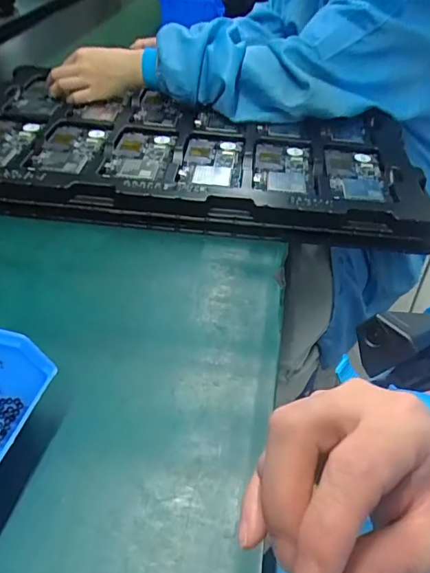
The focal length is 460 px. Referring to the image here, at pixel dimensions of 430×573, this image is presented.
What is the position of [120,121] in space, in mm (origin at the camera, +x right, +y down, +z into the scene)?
(-124, -217, 599)

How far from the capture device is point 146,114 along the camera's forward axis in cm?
61.7

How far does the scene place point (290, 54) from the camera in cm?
58.6

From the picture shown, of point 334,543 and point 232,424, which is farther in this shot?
point 232,424

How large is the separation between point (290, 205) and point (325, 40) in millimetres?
276

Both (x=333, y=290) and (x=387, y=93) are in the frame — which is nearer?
(x=387, y=93)

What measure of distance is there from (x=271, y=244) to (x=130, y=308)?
16.1 centimetres

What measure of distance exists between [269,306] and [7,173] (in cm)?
30.7

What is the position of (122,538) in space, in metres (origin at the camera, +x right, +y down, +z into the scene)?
(-0.053, 0.143, 0.260)

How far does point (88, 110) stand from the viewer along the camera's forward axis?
622 millimetres

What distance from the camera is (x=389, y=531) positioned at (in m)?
0.149

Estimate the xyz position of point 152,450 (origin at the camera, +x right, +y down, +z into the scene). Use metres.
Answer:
(-0.041, 0.107, 0.299)

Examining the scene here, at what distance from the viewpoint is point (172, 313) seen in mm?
385

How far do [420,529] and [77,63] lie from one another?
67.0 cm

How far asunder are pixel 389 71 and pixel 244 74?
0.227 meters

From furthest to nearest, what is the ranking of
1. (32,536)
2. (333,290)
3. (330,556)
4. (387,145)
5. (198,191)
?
(333,290)
(387,145)
(198,191)
(32,536)
(330,556)

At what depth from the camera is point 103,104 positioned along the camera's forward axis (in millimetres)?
630

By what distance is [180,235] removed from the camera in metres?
0.471

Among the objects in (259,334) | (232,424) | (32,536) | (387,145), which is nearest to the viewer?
(32,536)

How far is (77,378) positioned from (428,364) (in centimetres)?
23.5

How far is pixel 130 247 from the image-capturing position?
44.7cm

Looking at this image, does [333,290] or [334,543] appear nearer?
[334,543]

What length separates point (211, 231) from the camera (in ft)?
1.542
